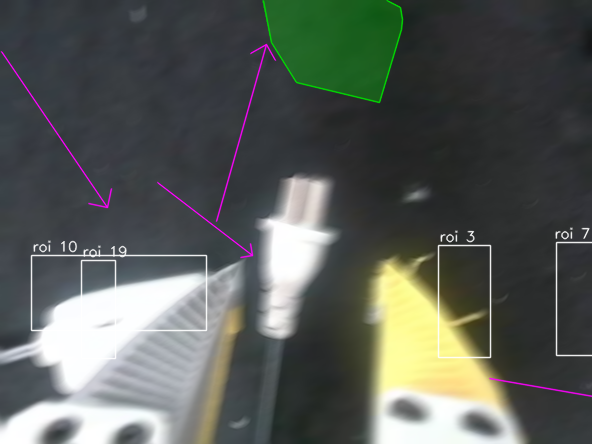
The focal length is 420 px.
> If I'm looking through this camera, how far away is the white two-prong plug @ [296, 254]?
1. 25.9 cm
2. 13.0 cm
2
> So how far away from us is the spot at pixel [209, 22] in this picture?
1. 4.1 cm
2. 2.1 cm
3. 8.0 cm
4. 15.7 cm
4
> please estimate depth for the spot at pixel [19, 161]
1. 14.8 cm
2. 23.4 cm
1
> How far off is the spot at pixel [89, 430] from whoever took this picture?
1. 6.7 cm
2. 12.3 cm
1
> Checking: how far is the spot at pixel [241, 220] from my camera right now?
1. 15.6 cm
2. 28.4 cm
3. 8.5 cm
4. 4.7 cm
1
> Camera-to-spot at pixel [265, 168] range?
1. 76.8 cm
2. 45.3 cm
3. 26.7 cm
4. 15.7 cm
4
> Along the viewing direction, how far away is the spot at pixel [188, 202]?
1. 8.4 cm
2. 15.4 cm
2
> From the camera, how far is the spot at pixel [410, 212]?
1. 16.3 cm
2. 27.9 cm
1
